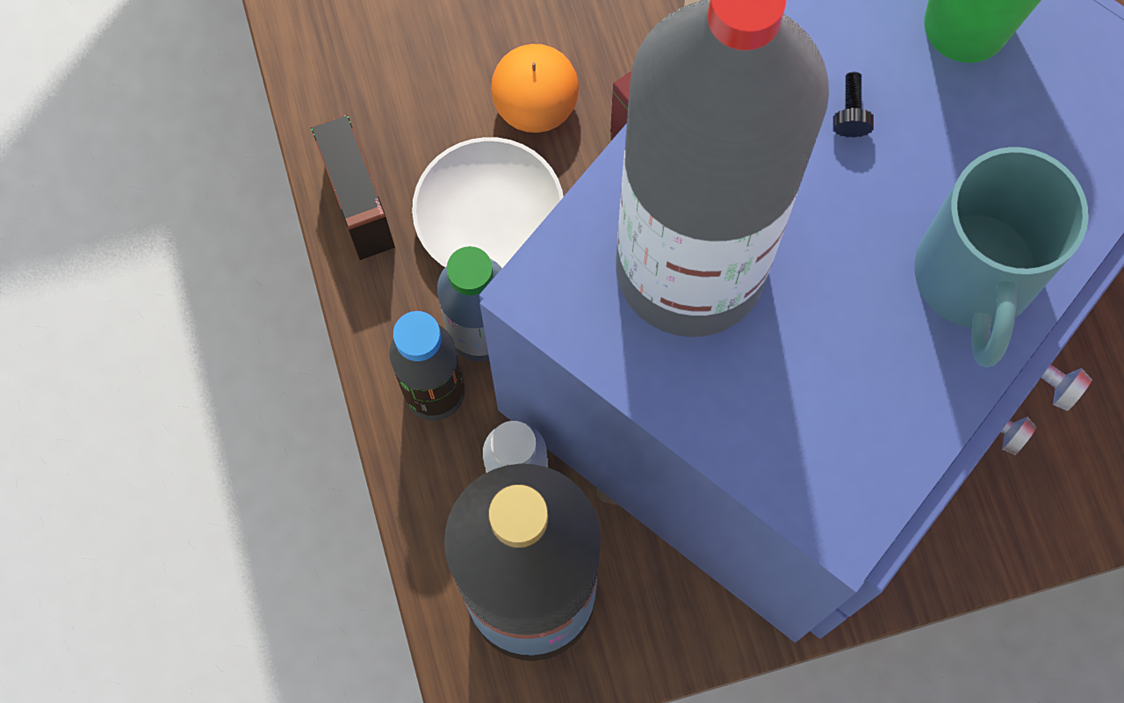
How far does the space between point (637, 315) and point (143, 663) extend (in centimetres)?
115.3

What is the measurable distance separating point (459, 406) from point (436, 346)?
0.445 ft

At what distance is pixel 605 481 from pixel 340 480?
88.3 centimetres

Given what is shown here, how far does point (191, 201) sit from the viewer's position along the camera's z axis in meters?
2.029

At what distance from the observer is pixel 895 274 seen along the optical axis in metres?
0.922

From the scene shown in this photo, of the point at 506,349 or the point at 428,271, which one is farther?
the point at 428,271

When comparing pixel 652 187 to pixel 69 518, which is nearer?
pixel 652 187

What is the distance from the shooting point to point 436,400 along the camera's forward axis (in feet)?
3.613

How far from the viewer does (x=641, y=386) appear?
2.964 feet

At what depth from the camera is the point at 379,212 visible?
3.691ft

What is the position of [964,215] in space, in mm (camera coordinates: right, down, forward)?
(236, -79, 928)

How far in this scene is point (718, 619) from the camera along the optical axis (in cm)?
111.0

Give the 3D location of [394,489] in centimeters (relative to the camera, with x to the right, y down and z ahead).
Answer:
(-12.0, 9.9, 113.8)

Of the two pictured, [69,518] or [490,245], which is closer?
[490,245]

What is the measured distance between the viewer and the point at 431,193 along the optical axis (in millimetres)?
1188

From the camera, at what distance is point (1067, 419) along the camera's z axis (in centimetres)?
115.0
